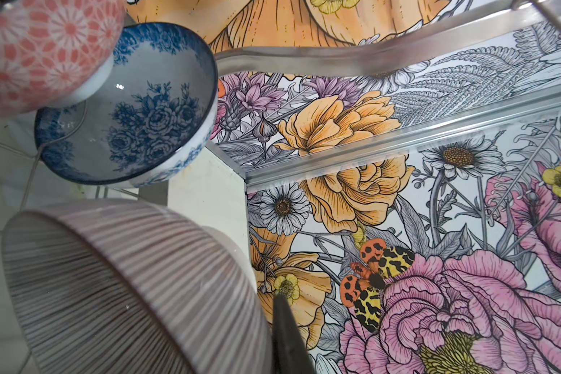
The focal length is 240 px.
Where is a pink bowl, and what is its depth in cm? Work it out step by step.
Position in the image: (21, 60)
Edge pixels: (3, 6), (64, 96)
Size in the image = √((64 - 3)² + (96 - 6)²) = 109 px
Physical size ≈ 3.7 cm
Distance from the camera = focal length · physical size / size in the image = 240 · 3.7 / 109 = 8.1 cm
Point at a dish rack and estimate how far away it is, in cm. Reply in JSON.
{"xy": [457, 34], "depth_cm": 15.2}
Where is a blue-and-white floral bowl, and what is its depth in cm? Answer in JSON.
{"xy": [146, 127], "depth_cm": 19.7}
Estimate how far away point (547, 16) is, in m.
0.13
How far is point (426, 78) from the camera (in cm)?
38.5
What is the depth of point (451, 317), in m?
0.40
